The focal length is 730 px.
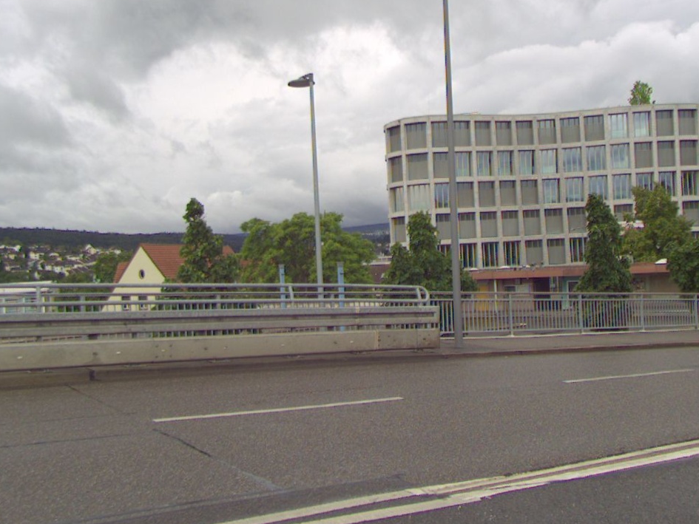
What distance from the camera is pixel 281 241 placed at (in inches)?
2460

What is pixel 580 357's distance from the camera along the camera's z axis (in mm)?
12762

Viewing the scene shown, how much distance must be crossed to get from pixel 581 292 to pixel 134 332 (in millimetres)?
14432

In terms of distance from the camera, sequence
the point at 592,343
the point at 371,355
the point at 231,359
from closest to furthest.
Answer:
the point at 231,359 < the point at 371,355 < the point at 592,343

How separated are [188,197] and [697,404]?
9.87 metres

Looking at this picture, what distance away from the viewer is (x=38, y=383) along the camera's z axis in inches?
377

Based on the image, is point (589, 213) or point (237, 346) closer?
point (237, 346)

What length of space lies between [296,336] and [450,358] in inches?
106

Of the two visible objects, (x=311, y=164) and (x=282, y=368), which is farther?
(x=311, y=164)

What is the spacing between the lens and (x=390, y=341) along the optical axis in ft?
42.7

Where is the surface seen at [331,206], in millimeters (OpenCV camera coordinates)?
(-1622, -4766, 65000)

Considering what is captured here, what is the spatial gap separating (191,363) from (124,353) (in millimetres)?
983

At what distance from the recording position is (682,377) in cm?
1012

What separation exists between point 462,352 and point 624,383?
4141 mm

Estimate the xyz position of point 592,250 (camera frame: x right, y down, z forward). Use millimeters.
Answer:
(6822, -310, 20757)

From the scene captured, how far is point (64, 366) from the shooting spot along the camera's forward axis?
9946mm

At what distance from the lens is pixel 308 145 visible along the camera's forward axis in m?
16.4

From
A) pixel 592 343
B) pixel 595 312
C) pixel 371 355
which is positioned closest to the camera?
pixel 371 355

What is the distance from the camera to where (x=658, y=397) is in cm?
866

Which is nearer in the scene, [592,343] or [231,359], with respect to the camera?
[231,359]

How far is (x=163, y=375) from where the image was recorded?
410 inches

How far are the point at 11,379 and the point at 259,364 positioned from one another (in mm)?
3588

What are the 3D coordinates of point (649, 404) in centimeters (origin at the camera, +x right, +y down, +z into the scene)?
(327, 150, 810)
